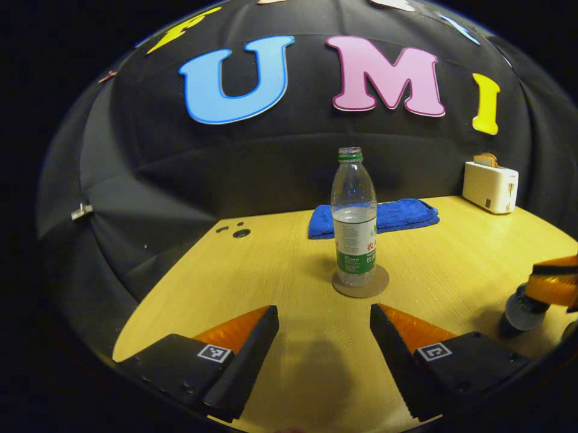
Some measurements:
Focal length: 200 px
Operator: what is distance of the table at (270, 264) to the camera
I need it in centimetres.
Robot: Roughly 38.3 centimetres from the viewpoint.
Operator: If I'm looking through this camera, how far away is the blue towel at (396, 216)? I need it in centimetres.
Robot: The blue towel at (396, 216) sits about 44.1 centimetres away.
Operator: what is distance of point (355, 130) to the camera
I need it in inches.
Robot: I'd say 17.6 inches.
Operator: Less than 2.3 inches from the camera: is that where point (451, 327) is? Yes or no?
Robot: No
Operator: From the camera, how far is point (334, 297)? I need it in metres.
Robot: Point (334, 297) sits about 0.264 metres away.
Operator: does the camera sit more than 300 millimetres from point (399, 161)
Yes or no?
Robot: Yes
